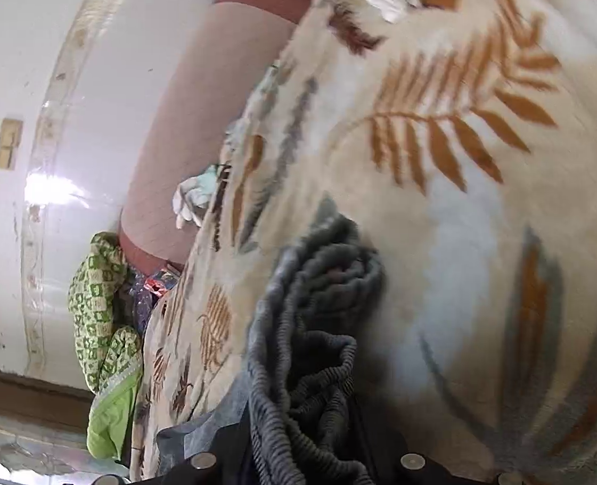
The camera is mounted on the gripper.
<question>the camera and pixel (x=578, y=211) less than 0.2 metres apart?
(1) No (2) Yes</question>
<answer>(2)</answer>
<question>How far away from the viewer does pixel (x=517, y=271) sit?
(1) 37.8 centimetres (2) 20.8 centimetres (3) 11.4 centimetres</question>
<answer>(3)</answer>
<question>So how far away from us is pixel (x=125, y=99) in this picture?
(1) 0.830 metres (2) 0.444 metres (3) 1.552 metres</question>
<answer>(1)</answer>
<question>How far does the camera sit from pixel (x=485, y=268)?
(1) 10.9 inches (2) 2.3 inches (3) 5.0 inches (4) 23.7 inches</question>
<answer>(3)</answer>
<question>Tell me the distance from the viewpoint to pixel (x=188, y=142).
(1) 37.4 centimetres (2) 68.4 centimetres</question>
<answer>(2)</answer>
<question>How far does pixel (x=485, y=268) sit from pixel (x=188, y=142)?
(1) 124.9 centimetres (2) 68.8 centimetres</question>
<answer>(2)</answer>
